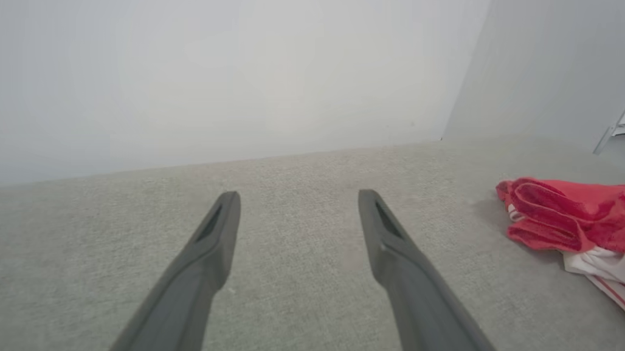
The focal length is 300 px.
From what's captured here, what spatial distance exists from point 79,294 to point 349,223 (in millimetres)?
182

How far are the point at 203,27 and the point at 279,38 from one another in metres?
0.11

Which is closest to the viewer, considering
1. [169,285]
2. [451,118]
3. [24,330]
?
[169,285]

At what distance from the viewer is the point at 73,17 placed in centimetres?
32.6

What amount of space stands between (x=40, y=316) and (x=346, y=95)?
0.49 m

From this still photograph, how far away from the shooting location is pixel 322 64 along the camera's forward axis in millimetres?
488

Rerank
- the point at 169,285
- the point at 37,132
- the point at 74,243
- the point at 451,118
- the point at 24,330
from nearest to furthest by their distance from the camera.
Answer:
the point at 169,285
the point at 24,330
the point at 74,243
the point at 37,132
the point at 451,118

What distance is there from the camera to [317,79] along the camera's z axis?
0.50 metres

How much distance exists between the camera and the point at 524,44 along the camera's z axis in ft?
2.00

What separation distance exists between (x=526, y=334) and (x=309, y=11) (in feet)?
1.47

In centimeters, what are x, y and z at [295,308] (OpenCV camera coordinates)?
(-1.0, 7.5, 17.7)

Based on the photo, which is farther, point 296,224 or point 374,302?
point 296,224

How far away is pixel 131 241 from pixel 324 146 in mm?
411

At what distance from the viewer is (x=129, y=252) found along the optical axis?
19.8cm

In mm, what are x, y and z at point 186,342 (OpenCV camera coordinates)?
(-26, 34, 63)

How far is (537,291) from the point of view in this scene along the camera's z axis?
0.21 metres

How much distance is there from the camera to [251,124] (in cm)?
49.0

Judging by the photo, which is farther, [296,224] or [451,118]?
[451,118]

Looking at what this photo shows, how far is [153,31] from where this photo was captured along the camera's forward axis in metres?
0.37

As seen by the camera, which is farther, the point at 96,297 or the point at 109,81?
the point at 109,81

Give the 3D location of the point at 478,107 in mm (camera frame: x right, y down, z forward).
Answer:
(381, -157, 682)

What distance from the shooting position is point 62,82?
13.96 inches

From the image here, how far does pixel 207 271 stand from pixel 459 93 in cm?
70.6
